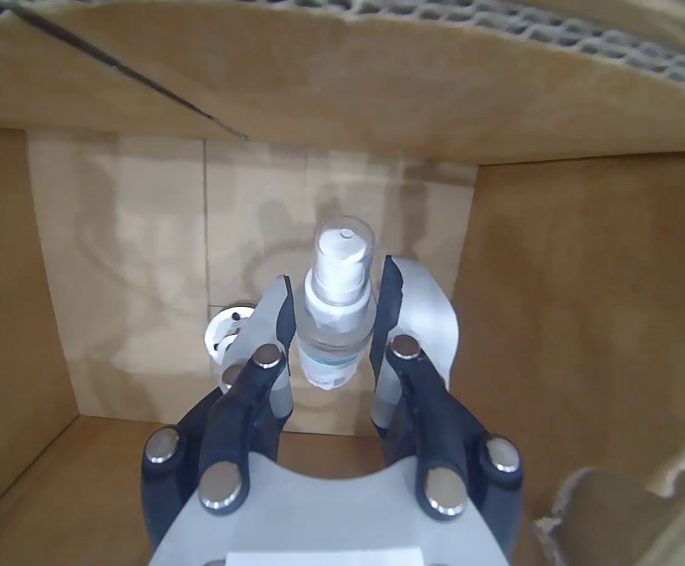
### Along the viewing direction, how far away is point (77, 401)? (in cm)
23.1 cm.

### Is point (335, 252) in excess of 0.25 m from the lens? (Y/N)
N.

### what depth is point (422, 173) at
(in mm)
190 mm.

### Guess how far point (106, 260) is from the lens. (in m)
0.202 m.

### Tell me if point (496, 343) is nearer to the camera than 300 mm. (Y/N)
Y.

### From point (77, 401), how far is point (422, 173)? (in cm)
32.0 cm.

